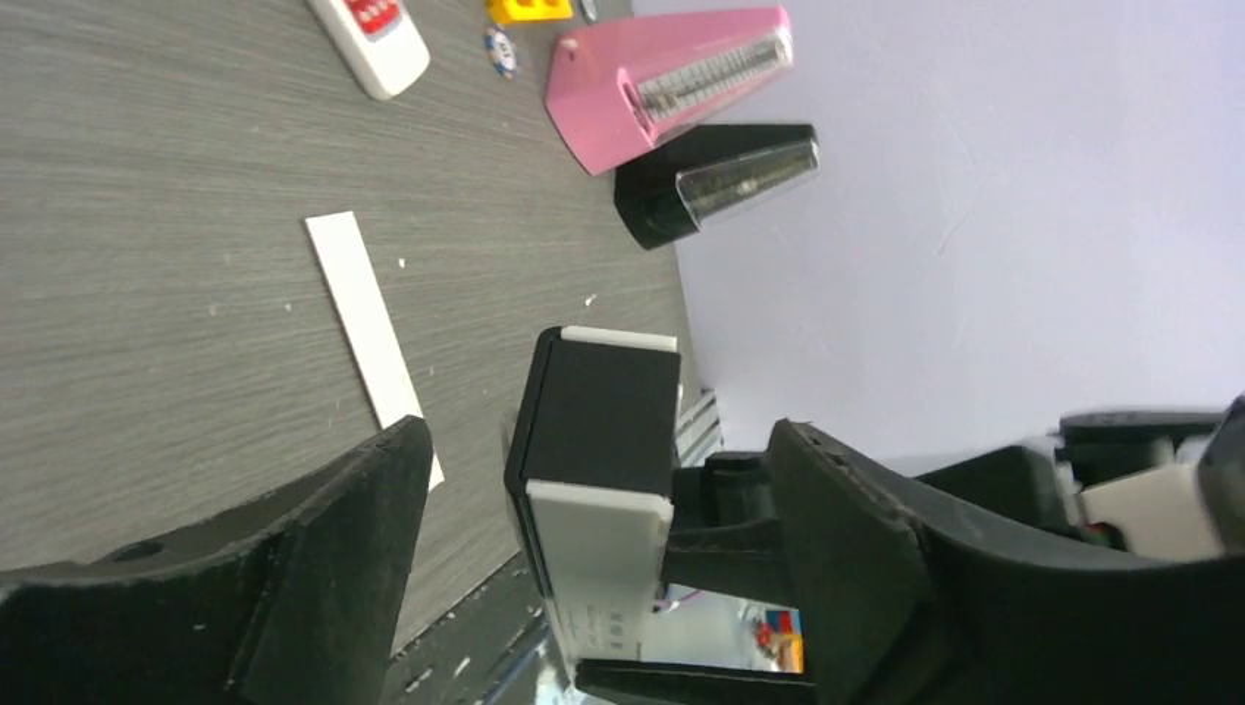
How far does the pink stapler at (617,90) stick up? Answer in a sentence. Its top is 7.4 inches up.
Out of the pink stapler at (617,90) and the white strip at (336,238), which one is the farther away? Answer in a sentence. That's the pink stapler.
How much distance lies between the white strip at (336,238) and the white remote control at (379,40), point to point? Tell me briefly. Straight line: 4.4 inches.
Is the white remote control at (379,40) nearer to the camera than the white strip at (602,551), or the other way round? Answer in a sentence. The nearer one is the white strip.
